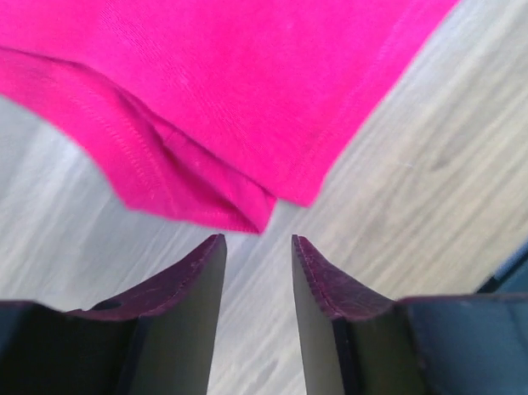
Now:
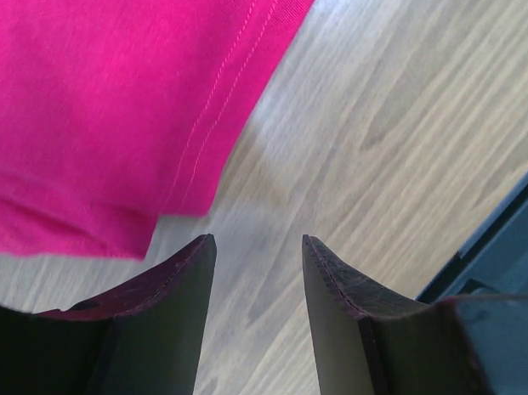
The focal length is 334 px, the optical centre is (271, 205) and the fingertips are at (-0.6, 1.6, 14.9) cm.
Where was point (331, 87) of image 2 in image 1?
[415, 119]
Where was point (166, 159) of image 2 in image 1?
[298, 156]
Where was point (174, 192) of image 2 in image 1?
[294, 184]
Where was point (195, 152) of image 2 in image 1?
[317, 154]
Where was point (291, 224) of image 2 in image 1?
[366, 225]
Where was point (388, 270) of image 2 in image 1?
[435, 278]
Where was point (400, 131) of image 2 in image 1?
[462, 159]
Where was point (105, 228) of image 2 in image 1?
[251, 205]
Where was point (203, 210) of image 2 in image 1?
[307, 202]
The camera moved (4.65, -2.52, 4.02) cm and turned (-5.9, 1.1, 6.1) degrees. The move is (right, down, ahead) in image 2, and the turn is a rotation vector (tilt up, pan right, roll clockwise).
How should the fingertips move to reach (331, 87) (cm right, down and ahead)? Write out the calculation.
Match in image 1: (415, 119)
Lens distortion: small
Corrected for the turn = (415, 119) rotated by (5.9, -1.1, -6.1) degrees = (400, 67)
Parallax in x = 400 - 331 = 69 px
Pixels from centre = 400 - 271 = 129 px
Depth = (focal length * move right - pixels from centre * move ahead) / parallax = (334 * 4.65 - 129 * 4.02) / 69 = (1553.1 - 518.58) / 69 = 1034.52 / 69 = 15.0 cm
Right of the camera = (x - centre x) * depth / focal length = (331 - 271) * 15.0 / 334 = 2.7 cm
Down from the camera = (y - centre y) * depth / focal length = (87 - 205) * 15.0 / 334 = -5.3 cm
From the fingertips = (right, down, depth) - fingertips = (2.7, -5.3, 15.0) - (-0.6, 1.6, 14.9) = (3.3, -6.9, 0.1) cm
Between the fingers? no
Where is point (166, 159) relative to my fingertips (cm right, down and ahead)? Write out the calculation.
Match in image 1: (298, 156)
Lens distortion: small
Corrected for the turn = (298, 156) rotated by (5.9, -1.1, -6.1) degrees = (285, 118)
Parallax in x = 285 - 166 = 119 px
Pixels from centre = 285 - 271 = 14 px
Depth = (focal length * move right - pixels from centre * move ahead) / parallax = (334 * 4.65 - 14 * 4.02) / 119 = (1553.1 - 56.28) / 119 = 1496.82 / 119 = 12.6 cm
Right of the camera = (x - centre x) * depth / focal length = (166 - 271) * 12.6 / 334 = -4.0 cm
Down from the camera = (y - centre y) * depth / focal length = (159 - 205) * 12.6 / 334 = -1.7 cm
From the fingertips = (right, down, depth) - fingertips = (-4.0, -1.7, 12.6) - (-0.6, 1.6, 14.9) = (-3.4, -3.3, -2.3) cm
Between the fingers? no
